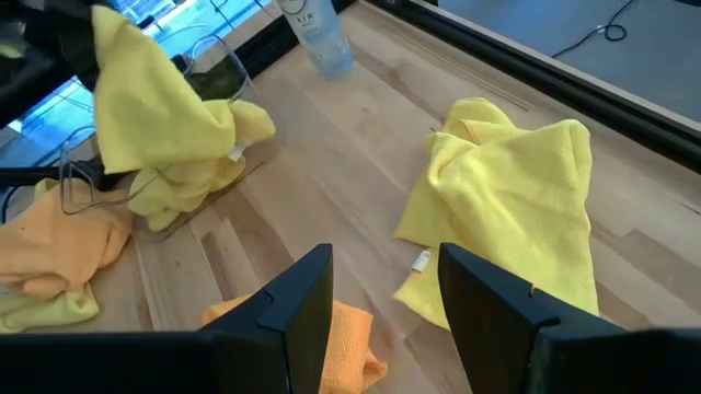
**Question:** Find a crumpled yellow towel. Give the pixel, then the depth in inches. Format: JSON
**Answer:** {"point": [515, 208], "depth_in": 11.7}

